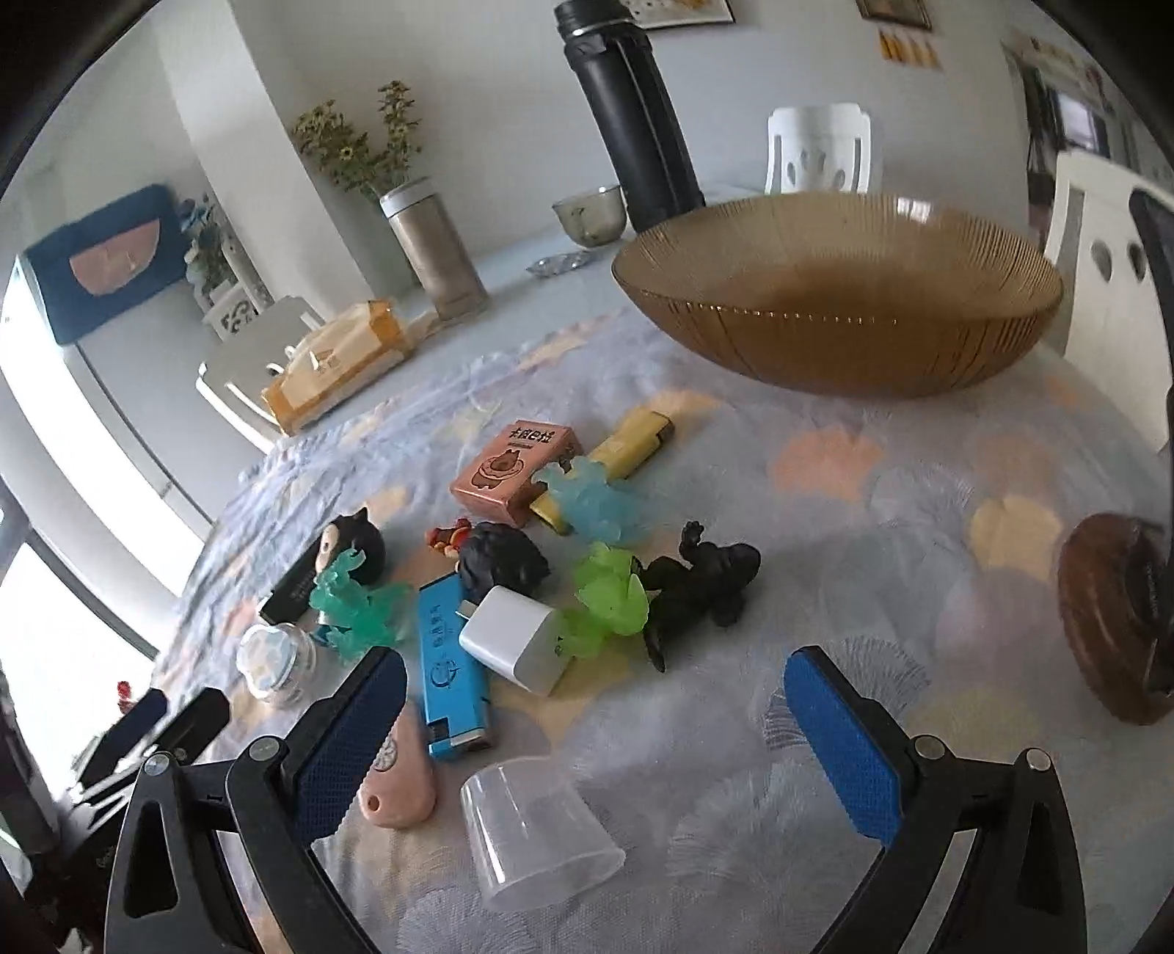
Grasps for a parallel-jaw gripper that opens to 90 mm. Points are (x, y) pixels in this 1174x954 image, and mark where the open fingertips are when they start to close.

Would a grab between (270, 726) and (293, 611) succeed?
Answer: No

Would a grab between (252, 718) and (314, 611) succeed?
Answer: Yes

